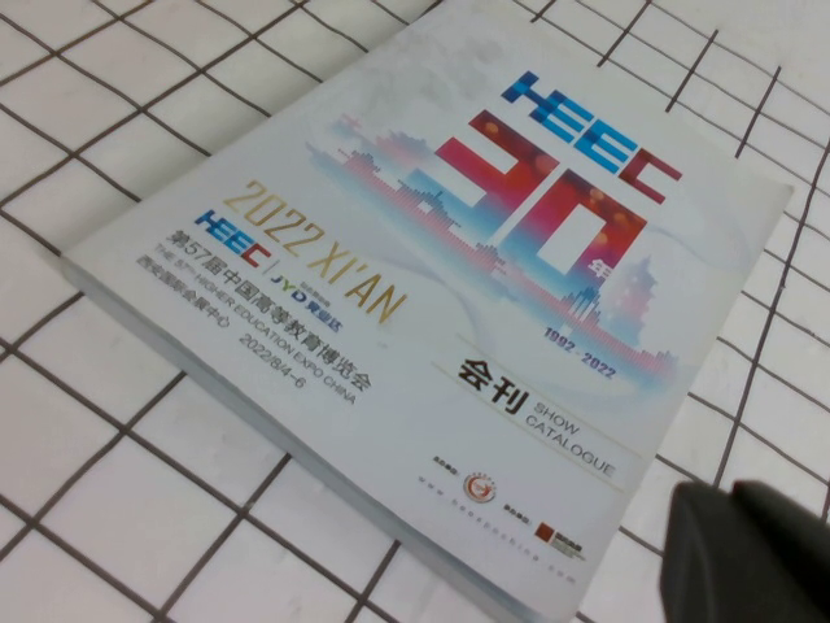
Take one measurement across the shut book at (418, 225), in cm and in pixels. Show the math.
Actual span ≈ 21.0 cm
Endpoints: (278, 115), (670, 424)
Span in the image = sqrt((670 - 278)^2 + (424 - 115)^2) = 499 px
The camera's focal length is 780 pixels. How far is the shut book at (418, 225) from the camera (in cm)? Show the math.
Distance from the camera = focal length * actual span / span in the image = 780 * 21.0 / 499 = 32.8 cm
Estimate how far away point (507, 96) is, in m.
0.402
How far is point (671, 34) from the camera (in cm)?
51.0
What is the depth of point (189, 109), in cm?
35.2
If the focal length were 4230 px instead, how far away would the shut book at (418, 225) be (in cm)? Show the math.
Distance from the camera = focal length * actual span / span in the image = 4230 * 21.0 / 499 = 178.0 cm
